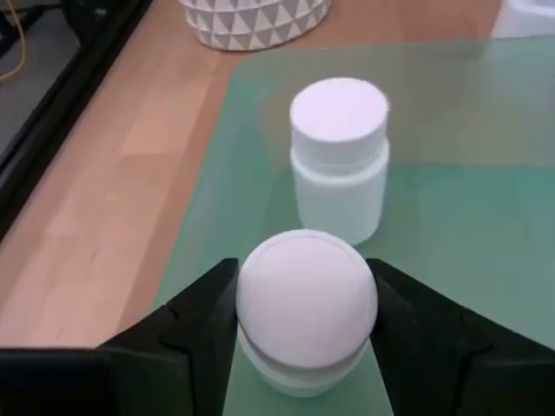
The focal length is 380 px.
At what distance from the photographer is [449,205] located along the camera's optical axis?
0.190 m

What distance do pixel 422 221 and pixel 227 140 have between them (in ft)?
0.411

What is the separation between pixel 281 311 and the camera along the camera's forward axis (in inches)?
3.62

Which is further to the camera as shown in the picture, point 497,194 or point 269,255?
point 497,194

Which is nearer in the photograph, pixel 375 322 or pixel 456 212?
pixel 375 322

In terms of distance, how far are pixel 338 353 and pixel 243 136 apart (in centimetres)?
17.0

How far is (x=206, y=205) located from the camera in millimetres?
211

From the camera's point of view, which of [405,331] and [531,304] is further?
[531,304]

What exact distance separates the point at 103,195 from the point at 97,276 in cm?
5.8

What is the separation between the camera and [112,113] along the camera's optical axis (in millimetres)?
277

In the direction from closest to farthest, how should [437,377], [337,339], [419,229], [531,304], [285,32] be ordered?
[437,377] → [337,339] → [531,304] → [419,229] → [285,32]

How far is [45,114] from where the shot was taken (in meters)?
0.265

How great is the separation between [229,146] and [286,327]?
0.532 ft

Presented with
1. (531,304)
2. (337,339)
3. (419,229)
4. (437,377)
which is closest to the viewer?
(437,377)

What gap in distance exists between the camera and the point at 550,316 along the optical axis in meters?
0.155

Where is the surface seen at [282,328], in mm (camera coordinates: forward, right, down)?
(90, 1, 29)

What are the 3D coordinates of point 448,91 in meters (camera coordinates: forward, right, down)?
(0.172, 0.076, -0.052)

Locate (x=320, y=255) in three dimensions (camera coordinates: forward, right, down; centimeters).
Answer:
(9.9, 1.1, 1.3)

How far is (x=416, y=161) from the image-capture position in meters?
0.207

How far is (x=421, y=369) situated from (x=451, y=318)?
12mm

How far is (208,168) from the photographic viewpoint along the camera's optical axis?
22.8 centimetres

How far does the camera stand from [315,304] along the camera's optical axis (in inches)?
3.64

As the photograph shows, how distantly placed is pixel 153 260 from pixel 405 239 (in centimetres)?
12.8
